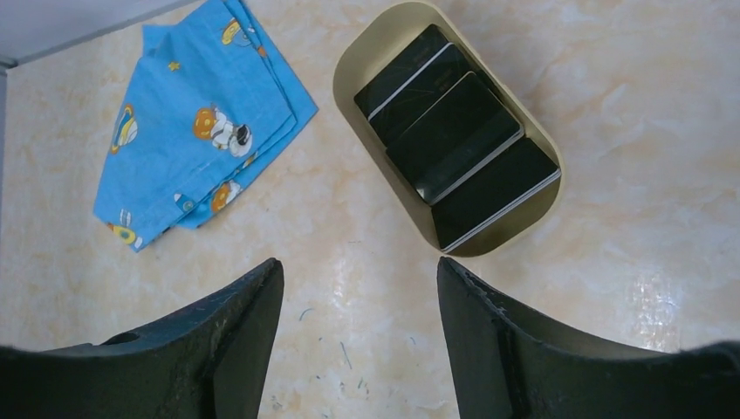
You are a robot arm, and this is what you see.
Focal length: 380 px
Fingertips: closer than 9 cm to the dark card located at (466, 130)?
no
